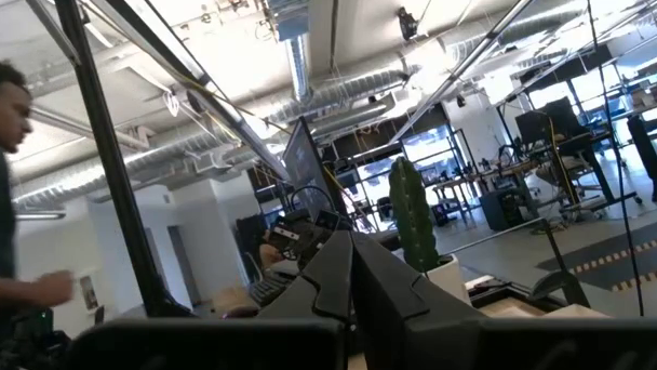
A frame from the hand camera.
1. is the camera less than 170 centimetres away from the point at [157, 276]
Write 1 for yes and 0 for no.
1
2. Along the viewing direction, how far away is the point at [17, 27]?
about 224.4 centimetres
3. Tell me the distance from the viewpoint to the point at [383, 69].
about 437.0 centimetres
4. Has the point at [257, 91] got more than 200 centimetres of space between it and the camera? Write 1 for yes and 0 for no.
1
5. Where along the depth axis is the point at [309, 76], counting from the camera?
about 424.8 centimetres
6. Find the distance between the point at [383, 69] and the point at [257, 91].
about 156.2 centimetres
